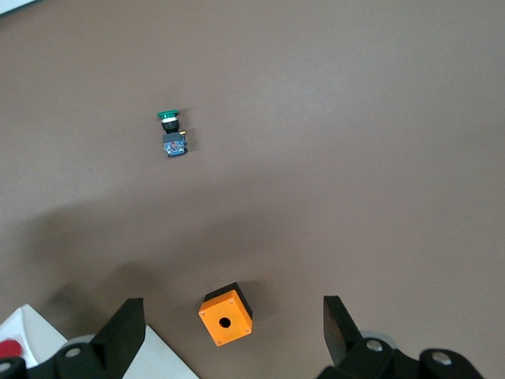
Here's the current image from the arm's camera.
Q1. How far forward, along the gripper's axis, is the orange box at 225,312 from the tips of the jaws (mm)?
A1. 369

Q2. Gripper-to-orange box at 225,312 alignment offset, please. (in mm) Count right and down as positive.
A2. -39, 205

